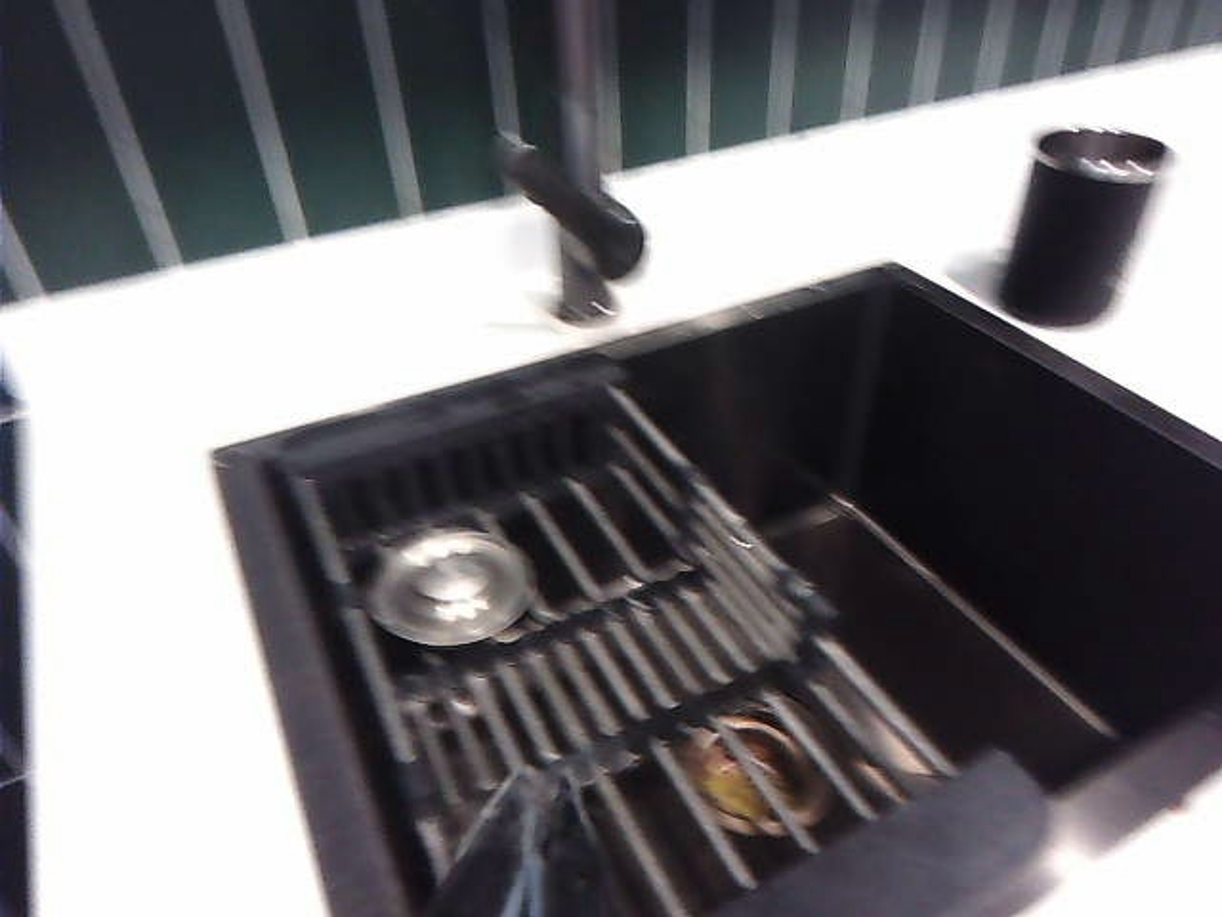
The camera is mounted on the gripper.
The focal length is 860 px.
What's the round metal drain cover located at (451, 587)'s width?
Maybe 3.5in.
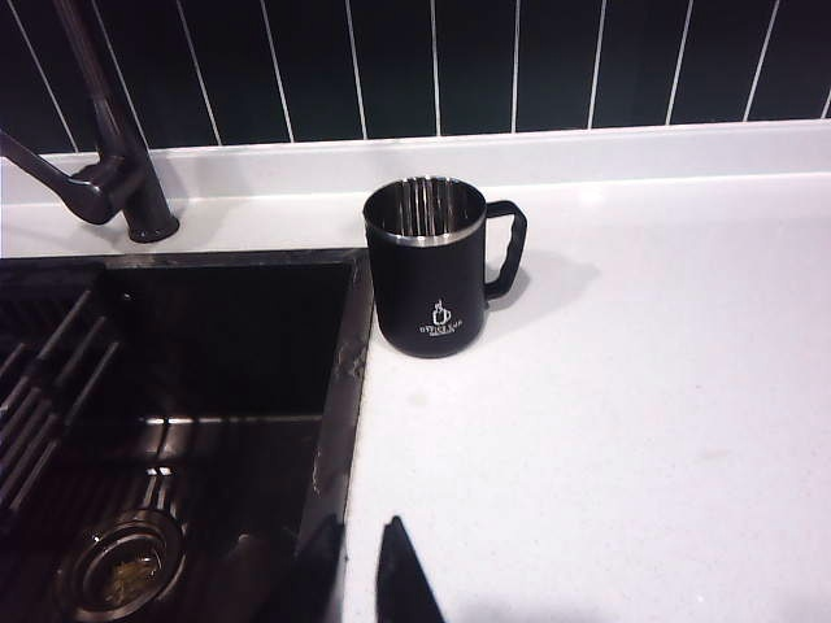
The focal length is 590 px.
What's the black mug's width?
Maybe 4.5in.
